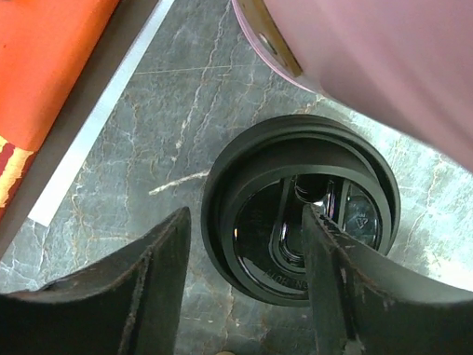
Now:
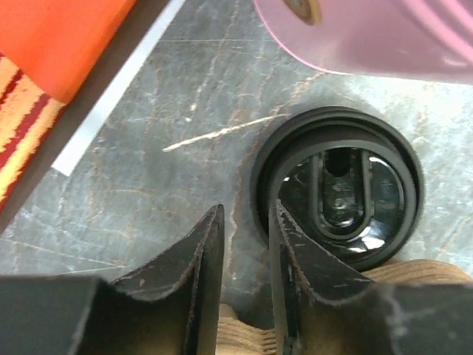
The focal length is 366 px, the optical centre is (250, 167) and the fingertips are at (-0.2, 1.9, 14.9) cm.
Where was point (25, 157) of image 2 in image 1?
out of view
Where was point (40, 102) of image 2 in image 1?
[4, 152]
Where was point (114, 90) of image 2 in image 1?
[89, 132]
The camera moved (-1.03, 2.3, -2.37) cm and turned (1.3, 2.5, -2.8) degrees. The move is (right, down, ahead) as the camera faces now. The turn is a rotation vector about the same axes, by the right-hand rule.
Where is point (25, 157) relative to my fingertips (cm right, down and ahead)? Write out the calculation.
Same point in image 1: out of view, so can't triangulate
Depth: about 18.0 cm
Right of the camera = (x - centre x) * depth / focal length = (25 - 250) * 18.0 / 366 = -11.1 cm
Down from the camera = (y - centre y) * depth / focal length = (157 - 167) * 18.0 / 366 = -0.5 cm
Offset = (right, down, depth) - fingertips = (-11.1, -0.5, 18.0) - (-0.2, 1.9, 14.9) = (-10.9, -2.4, 3.1) cm
Between the fingers? no
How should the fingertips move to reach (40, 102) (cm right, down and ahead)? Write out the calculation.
Same point in image 1: (4, 152)
Lens distortion: small
With the camera's turn undone = (4, 152) rotated by (-1.3, -2.5, 2.8) degrees = (-19, 147)
Shift in x = -19 - 40 = -59 px
Pixels from centre = -19 - 250 = -269 px
Depth = (focal length * move right - pixels from centre * move ahead) / shift = (366 * (-1.03) - (-269) * (-2.37)) / (-59) = (-376.98 - 637.53) / (-59) = -1014.51 / (-59) = 17.2 cm
Right of the camera = (x - centre x) * depth / focal length = (40 - 250) * 17.2 / 366 = -9.9 cm
Down from the camera = (y - centre y) * depth / focal length = (102 - 167) * 17.2 / 366 = -3.1 cm
Offset = (right, down, depth) - fingertips = (-9.9, -3.1, 17.2) - (-0.2, 1.9, 14.9) = (-9.7, -5.0, 2.3) cm
Between the fingers? no
